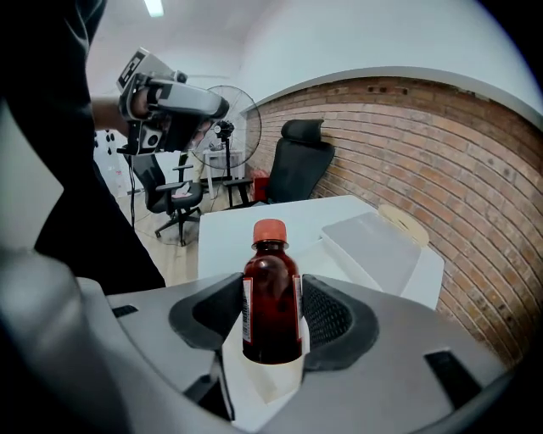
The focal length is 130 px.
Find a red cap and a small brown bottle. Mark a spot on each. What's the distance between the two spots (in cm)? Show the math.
Red cap: pixel (269, 230), depth: about 11.6 cm
Small brown bottle: pixel (271, 298), depth: about 9.6 cm
Offset across the image: about 5.6 cm
Depth offset = 11.6 - 9.6 = 2.0 cm
Total distance = sqrt(offset across the image^2 + depth offset^2) = sqrt(5.6^2 + 2.0^2) = 5.9 cm
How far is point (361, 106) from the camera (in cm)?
51.8
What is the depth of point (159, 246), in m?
1.111
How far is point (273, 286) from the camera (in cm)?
9.8
